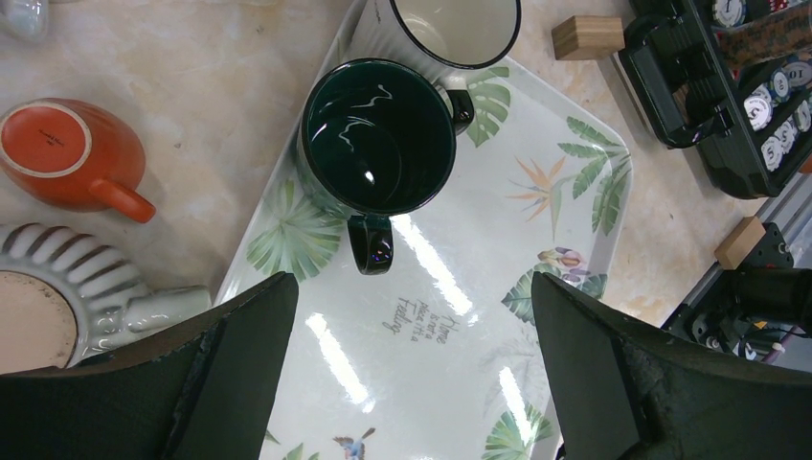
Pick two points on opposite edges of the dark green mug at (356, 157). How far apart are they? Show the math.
Actual span ~ 8.2 cm
Edges: (299, 134), (437, 192)
Span in the image = sqrt((437 - 299)**2 + (192 - 134)**2) = 150 px
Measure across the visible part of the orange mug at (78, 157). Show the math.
Actual span ~ 5.9 cm
Edges: (69, 208), (88, 104)
Span in the image = sqrt((88 - 69)**2 + (208 - 104)**2) = 106 px
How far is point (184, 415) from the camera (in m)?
0.077
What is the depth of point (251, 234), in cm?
27.5
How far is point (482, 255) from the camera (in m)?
0.351
